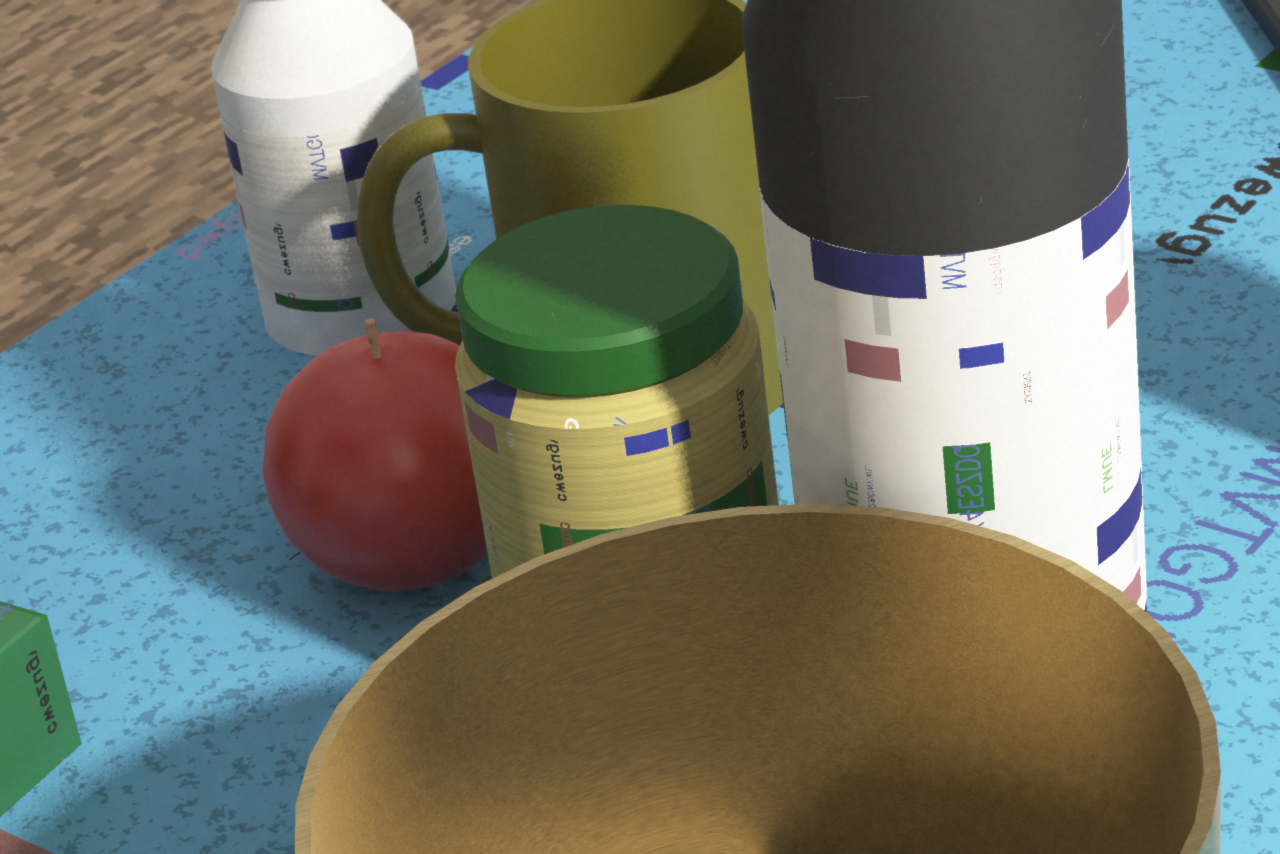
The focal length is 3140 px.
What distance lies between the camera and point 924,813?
677mm

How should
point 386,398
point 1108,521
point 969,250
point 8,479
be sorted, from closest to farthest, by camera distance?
point 969,250 < point 1108,521 < point 386,398 < point 8,479

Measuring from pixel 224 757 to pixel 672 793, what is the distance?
13.2cm

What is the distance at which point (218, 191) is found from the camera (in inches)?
99.14

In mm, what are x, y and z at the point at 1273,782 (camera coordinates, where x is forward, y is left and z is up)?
(703, -142, -79)

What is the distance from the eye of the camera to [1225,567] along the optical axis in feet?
2.538

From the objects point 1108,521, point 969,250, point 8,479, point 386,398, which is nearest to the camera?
point 969,250

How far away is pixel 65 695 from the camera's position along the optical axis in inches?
29.83

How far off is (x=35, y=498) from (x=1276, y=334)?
1.129 ft

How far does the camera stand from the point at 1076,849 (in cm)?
65.3

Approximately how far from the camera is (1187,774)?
59.1cm

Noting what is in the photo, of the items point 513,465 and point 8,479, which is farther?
point 8,479

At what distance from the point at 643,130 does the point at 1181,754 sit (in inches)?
10.43

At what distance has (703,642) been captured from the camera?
2.173 ft

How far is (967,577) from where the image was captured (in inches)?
25.13

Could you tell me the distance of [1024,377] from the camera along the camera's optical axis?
0.634 m

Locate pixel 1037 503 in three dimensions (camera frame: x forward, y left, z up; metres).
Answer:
(0.651, -0.082, -0.016)

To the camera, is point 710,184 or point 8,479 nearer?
point 710,184

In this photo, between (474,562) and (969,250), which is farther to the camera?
(474,562)

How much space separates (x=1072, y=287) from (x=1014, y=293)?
0.014 m

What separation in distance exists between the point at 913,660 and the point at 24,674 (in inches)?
8.69

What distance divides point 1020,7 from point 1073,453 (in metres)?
0.101

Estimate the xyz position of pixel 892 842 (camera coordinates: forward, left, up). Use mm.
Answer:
(685, -55, -91)
